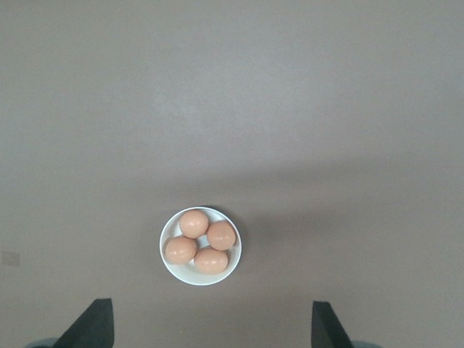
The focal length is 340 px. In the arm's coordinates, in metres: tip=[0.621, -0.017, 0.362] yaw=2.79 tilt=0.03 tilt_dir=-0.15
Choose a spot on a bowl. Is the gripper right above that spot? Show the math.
Bowl: pixel (201, 246)
Where the gripper would land: (235, 196)
Error right in the image ≈ -0.052 m
Error up in the image ≈ -0.074 m
Image right, in the arm's axes = (cos(yaw), sin(yaw)) = (cos(2.79), sin(2.79)) = (-0.939, 0.344)
Image up, in the arm's axes = (-sin(yaw), cos(yaw)) = (-0.344, -0.939)
Move = error right × image right + error up × image up = -0.052 × (-0.939, 0.344) + (-0.074) × (-0.344, -0.939) = (0.074, 0.052) m
Target = tip + move = (0.621, -0.017) + (0.074, 0.052) = (0.695, 0.035) m
Length of the move = √(0.074² + 0.052²) = 0.090 m
Lined up (within 0.02 m)? 0.090 ≥ 0.02, so no
